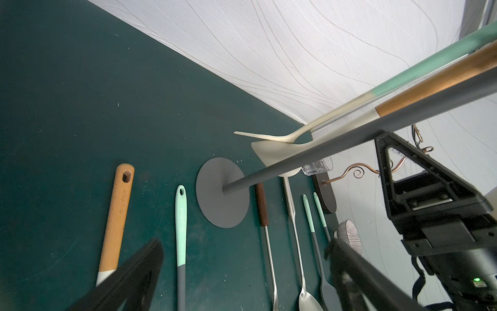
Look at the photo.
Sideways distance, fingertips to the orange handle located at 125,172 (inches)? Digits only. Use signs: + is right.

-6.7

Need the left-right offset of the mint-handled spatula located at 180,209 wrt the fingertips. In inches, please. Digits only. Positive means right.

-4.2

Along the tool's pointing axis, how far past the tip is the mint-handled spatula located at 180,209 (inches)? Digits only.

6.0

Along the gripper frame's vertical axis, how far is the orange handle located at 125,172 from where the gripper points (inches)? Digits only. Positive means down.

2.0

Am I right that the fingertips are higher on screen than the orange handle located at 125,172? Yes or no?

no

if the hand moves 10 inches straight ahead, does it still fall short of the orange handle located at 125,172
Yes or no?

no

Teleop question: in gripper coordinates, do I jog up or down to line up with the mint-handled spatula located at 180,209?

down

